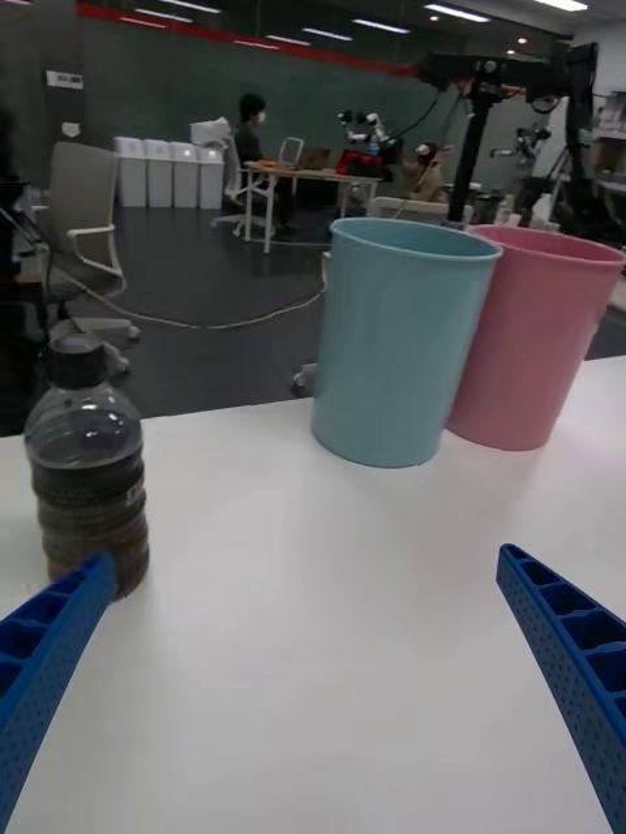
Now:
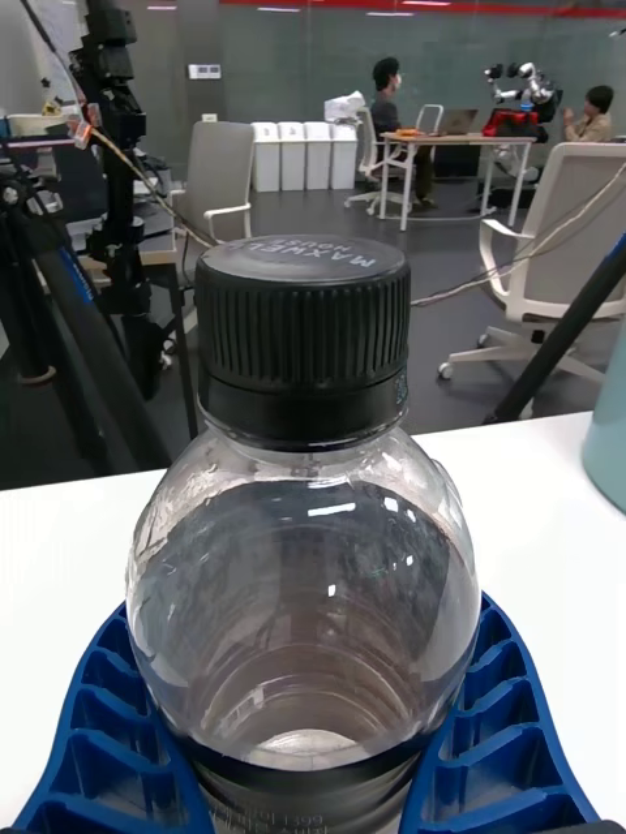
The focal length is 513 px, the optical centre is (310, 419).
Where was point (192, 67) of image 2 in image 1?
[50, 73]
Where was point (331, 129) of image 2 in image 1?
[198, 152]
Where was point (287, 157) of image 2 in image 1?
[154, 174]
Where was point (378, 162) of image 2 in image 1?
[243, 187]
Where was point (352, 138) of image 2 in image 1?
[219, 162]
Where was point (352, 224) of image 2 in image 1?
[219, 244]
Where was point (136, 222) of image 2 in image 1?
[13, 260]
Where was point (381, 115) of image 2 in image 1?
[244, 144]
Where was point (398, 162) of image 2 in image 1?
[260, 189]
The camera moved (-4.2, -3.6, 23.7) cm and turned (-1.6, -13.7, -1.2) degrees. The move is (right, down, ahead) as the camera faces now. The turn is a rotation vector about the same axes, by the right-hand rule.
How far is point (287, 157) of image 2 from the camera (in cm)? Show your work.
In image 1: (154, 174)
Lens distortion: small
Corrected for the turn = (154, 174) rotated by (1.6, 13.7, 1.2) degrees = (285, 165)
Shift in y = 165 - 157 = 8 px, too small to triangulate
Depth by eye ≈ 586.2 cm
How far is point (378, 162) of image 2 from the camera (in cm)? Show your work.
In image 1: (243, 187)
Lens distortion: small
Corrected for the turn = (243, 187) rotated by (1.6, 13.7, 1.2) degrees = (371, 170)
Shift in y = 170 - 162 = 8 px, too small to triangulate
Depth by eye ≈ 478.3 cm
